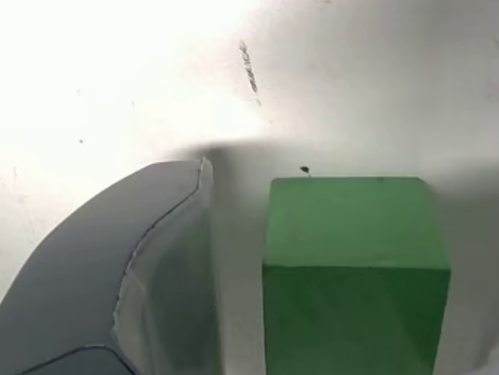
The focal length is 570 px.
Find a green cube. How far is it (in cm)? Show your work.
Location: (355, 283)
Edge pixels: (262, 282), (448, 286)
Size in the image = sqrt((448 - 262)**2 + (286 - 282)**2) = 186 px
Real size ~ 3.9 cm
Depth = focal length * real size / size in the image = 570 * 3.9 / 186 = 12.0 cm
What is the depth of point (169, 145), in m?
0.154
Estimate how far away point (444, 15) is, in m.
0.126
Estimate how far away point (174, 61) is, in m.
0.142
